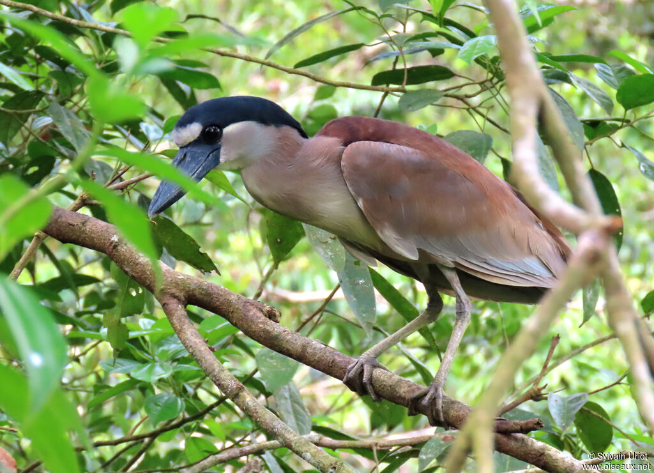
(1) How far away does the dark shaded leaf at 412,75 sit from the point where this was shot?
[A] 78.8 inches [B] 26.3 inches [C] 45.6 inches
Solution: C
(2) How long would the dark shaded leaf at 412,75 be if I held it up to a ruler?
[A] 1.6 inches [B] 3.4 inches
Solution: B
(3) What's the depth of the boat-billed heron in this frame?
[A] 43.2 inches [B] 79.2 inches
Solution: A
